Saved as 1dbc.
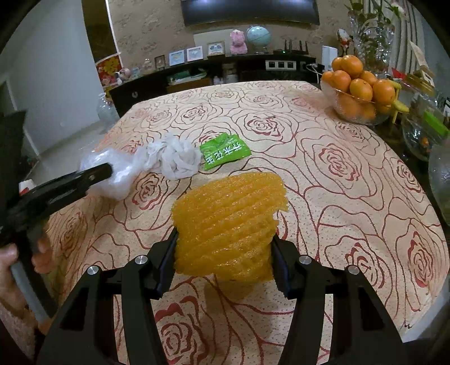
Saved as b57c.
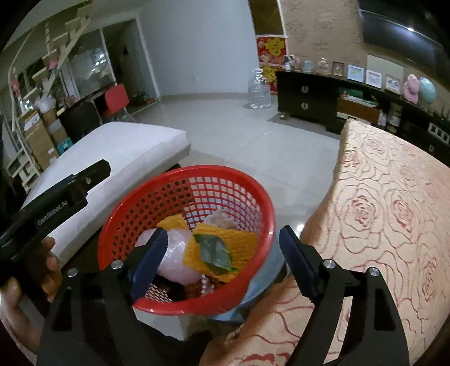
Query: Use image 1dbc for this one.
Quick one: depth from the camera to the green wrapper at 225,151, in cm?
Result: 21.1 cm
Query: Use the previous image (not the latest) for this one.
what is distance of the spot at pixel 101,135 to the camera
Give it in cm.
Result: 149.8 cm
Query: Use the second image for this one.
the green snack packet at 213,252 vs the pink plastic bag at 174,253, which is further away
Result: The pink plastic bag
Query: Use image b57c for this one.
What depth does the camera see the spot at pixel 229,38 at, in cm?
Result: 148.5 cm
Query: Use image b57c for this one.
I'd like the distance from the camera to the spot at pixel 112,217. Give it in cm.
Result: 19.7 cm
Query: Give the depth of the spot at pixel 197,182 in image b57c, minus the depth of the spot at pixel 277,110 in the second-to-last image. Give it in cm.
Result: -6.0 cm
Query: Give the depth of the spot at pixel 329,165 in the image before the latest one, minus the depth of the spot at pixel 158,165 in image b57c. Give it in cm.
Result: -24.6 cm
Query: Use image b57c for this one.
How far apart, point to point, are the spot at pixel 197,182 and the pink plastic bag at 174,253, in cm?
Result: 11.8 cm
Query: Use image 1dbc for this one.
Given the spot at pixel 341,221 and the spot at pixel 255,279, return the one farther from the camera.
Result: The spot at pixel 341,221
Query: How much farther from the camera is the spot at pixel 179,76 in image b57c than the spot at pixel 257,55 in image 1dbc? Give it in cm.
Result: 143.6 cm
